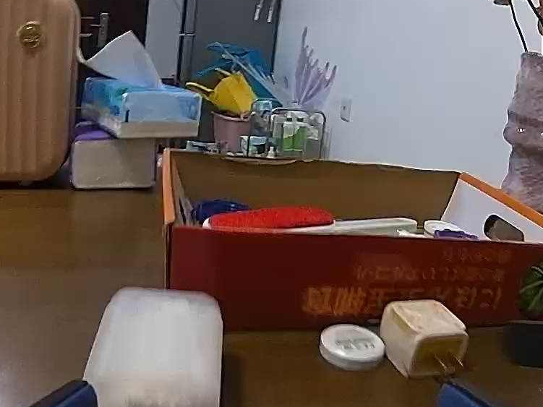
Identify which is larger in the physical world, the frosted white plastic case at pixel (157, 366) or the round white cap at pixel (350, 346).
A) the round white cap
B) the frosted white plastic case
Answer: B)
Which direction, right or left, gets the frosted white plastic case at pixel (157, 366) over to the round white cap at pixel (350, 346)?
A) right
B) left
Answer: A)
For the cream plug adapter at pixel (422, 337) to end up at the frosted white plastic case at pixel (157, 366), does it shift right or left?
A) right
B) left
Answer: B)
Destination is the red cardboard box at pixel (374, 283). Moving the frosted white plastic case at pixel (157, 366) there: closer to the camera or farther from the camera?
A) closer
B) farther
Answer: B)
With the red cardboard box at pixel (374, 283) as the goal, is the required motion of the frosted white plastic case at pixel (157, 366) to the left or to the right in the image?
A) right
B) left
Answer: A)
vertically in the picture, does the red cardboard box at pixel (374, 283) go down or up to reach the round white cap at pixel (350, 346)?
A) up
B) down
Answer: B)
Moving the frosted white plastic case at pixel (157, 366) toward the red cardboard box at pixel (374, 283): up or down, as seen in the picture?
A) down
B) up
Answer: B)
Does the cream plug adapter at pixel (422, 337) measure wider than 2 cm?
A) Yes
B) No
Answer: A)
